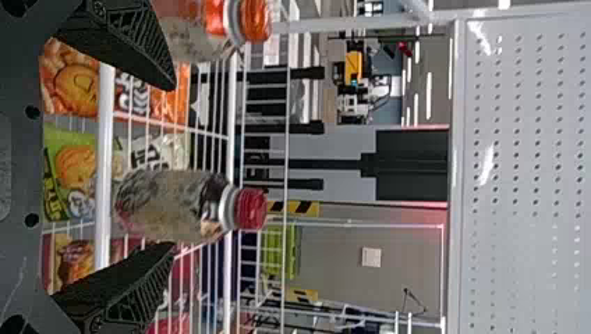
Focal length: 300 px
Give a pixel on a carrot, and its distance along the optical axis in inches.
Not visible.
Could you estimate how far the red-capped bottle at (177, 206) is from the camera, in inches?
9.7 inches.
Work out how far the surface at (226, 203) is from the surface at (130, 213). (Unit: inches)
3.3 inches.
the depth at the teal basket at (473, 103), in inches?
Not in view.
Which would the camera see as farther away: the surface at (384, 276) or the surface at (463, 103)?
The surface at (384, 276).
